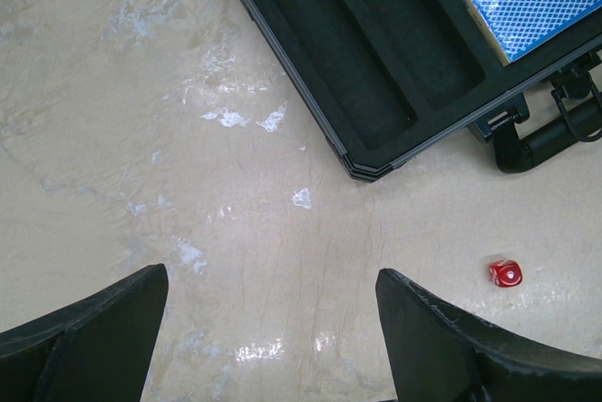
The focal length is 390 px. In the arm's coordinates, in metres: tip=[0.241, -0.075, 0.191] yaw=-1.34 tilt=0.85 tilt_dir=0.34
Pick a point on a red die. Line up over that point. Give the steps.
Red die: pixel (502, 269)
Spot straight below the gripper: (307, 239)
Gap right in the image: about 0.152 m
Gap up in the image: about -0.019 m
Image right, in the arm's axes = (cos(yaw), sin(yaw)) = (cos(-1.34), sin(-1.34)) = (0.229, -0.973)
Image up, in the arm's axes = (-sin(yaw), cos(yaw)) = (0.973, 0.229)
Move = gap right * image right + gap up * image up = 0.152 * (0.229, -0.973) + (-0.019) * (0.973, 0.229) = (0.016, -0.152) m
New position = tip + move = (0.241, -0.075) + (0.016, -0.152) = (0.257, -0.227) m
Length of the move = sqrt(0.016^2 + (-0.152)^2) = 0.153 m
Lined up already (within 0.02 m)? 0.153 >= 0.02, so no
